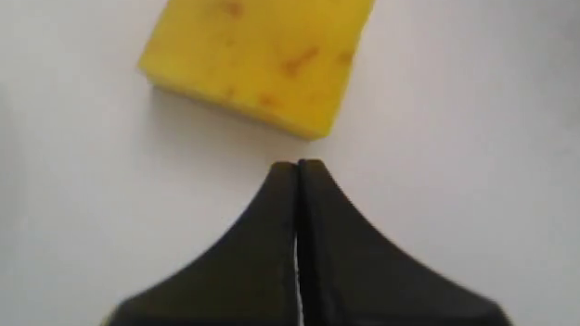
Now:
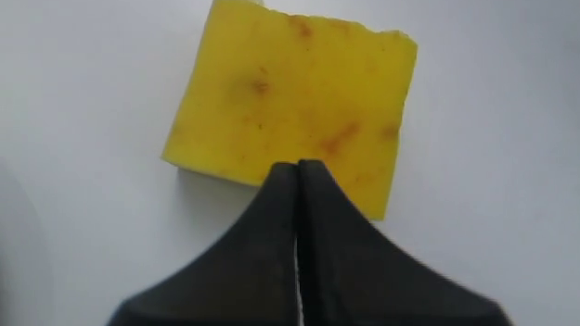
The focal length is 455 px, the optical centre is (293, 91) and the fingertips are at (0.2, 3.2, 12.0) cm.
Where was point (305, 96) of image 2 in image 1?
[274, 20]
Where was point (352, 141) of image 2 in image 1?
[311, 64]
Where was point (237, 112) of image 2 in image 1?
[210, 31]
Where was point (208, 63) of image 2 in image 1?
out of view
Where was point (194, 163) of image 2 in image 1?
[167, 74]
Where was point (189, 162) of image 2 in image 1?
[163, 73]
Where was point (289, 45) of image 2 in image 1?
out of view
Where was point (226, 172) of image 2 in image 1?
[197, 84]
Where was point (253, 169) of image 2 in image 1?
[222, 83]
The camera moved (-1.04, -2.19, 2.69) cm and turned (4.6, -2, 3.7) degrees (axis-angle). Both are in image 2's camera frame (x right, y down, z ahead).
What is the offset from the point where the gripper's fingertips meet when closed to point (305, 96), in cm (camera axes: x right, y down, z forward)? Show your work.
Match in image 1: (274, 20)
Lens distortion: small
Without the rotation = (274, 20) rotated by (-4.6, 2, -3.7) degrees = (287, 58)
Disparity in y = 58 - 96 = -38 px
Pixels from centre = 58 - 91 = -33 px
Depth = (focal length * move down - pixels from centre * move ahead) / disparity = (455 * (-2.19) - (-33) * 2.69) / (-38) = (-996.45 - (-88.77)) / (-38) = -907.68 / (-38) = 23.9 cm
Right of the camera = (x - centre x) * depth / focal length = (305 - 293) * 23.9 / 455 = 0.6 cm
Down from the camera = (y - centre y) * depth / focal length = (96 - 91) * 23.9 / 455 = 0.3 cm
Offset = (right, down, depth) - fingertips = (0.6, 0.3, 23.9) - (0.2, 3.2, 12.0) = (0.4, -2.9, 11.9) cm
Would closing now pinch that exact spot? no
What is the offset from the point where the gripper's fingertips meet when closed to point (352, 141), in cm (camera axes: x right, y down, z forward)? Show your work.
Match in image 1: (311, 64)
Lens distortion: small
Without the rotation = (311, 64) rotated by (-4.6, 2, -3.7) degrees = (326, 99)
Disparity in y = 99 - 141 = -42 px
Pixels from centre = 99 - 91 = 8 px
Depth = (focal length * move down - pixels from centre * move ahead) / disparity = (455 * (-2.19) - 8 * 2.69) / (-42) = (-996.45 - 21.52) / (-42) = -1017.97 / (-42) = 24.2 cm
Right of the camera = (x - centre x) * depth / focal length = (352 - 293) * 24.2 / 455 = 3.1 cm
Down from the camera = (y - centre y) * depth / focal length = (141 - 91) * 24.2 / 455 = 2.7 cm
Offset = (right, down, depth) - fingertips = (3.1, 2.7, 24.2) - (0.2, 3.2, 12.0) = (2.9, -0.5, 12.2) cm
Would closing now pinch that exact spot? no
